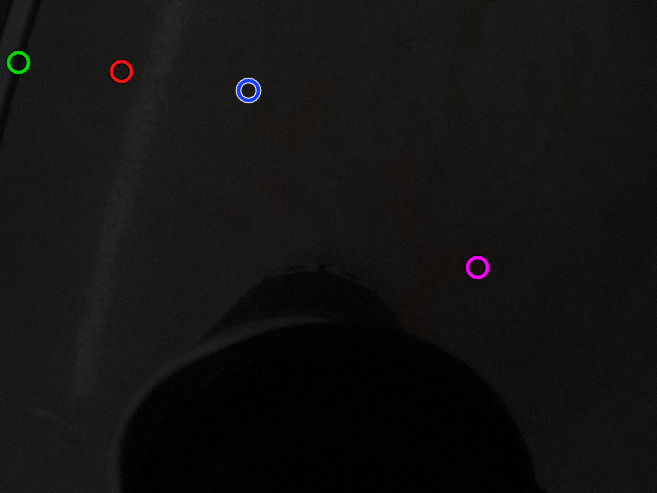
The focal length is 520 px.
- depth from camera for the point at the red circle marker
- Depth: 207 mm.
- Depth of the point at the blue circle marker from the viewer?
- Around 210 mm.
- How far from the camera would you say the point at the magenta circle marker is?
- I'd say 221 mm.
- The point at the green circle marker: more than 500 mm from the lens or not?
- No
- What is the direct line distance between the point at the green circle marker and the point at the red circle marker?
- Approximately 50 mm.
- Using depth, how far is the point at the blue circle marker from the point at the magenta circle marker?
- Close to 122 mm.
